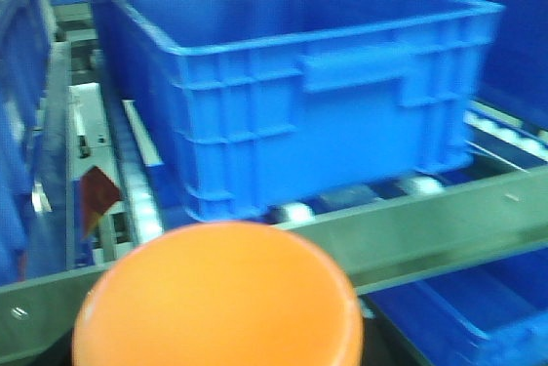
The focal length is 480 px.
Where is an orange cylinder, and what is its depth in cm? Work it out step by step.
Pixel: (217, 342)
Endpoints: (72, 345), (362, 345)
Apparent span = 362 - 72 = 290 px
True span ≈ 4.7 cm
Distance = focal length × true span / apparent span = 480 × 4.7 / 290 = 7.8 cm
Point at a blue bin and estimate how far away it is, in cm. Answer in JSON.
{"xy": [314, 98], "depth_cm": 42.8}
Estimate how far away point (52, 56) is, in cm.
87.1
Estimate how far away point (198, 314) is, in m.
0.08
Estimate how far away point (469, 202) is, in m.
0.48
